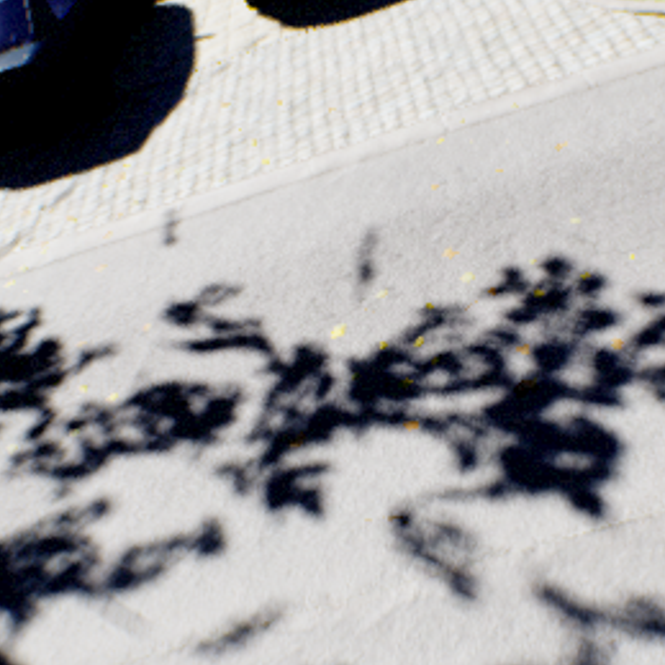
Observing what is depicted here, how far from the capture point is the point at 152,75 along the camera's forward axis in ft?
36.4

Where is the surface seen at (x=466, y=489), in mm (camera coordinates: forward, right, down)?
(4563, 767, 875)

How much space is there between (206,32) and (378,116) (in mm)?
4697

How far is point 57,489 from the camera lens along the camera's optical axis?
5834 millimetres

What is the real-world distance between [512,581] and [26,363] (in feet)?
15.2

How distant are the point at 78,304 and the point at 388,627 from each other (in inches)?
177

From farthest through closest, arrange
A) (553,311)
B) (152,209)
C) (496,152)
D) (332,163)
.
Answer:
1. (152,209)
2. (332,163)
3. (496,152)
4. (553,311)

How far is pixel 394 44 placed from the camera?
29.8 ft

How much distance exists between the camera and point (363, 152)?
25.1 ft

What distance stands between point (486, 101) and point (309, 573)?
4.82m

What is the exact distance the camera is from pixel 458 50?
847cm

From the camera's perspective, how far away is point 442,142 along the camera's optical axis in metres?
7.27

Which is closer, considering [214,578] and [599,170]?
[214,578]

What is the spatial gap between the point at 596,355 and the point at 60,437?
12.6 feet

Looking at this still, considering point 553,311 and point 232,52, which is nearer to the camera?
point 553,311

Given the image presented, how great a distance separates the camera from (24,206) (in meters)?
9.25

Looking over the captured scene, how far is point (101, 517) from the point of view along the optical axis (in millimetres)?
5484

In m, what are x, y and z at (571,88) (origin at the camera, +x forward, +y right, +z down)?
(7.18, 2.18, -2.21)

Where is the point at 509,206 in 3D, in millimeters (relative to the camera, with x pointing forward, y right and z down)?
(6268, 1402, -985)

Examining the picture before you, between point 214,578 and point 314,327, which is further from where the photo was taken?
point 314,327

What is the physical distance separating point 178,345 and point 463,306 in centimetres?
227

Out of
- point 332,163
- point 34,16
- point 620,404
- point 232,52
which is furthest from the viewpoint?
point 232,52

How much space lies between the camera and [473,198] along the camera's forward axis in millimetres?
6500
